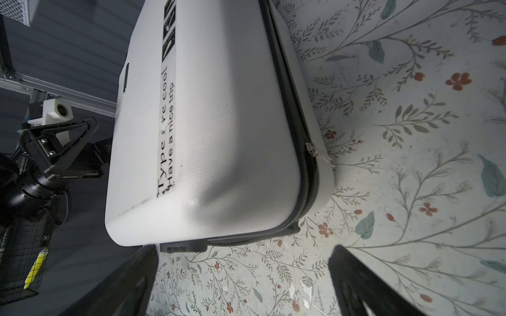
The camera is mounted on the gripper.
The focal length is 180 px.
Query: From the hand camera, give the luggage's vertical offset from the gripper centerline. Tell me briefly.
Result: 2.9 centimeters up.
Query: Distance the end effector must still advance to come level with the luggage? Tell me briefly.
Result: 3.3 centimeters from the fingertips.
Query: Which direction, left or right, aligns the end effector with the luggage? Answer in a sentence.
Result: I'd say left.
